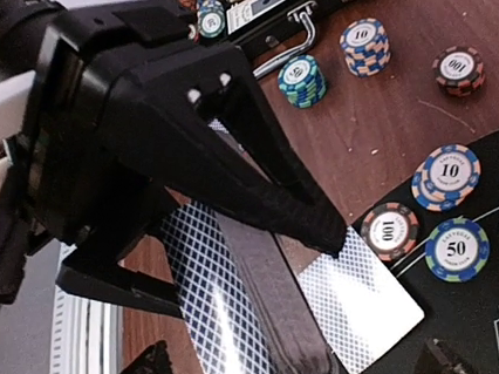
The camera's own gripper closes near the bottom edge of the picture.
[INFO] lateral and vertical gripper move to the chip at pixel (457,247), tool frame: 9.9 centimetres right, 5.4 centimetres down.
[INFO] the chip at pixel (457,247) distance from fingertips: 16.4 centimetres.
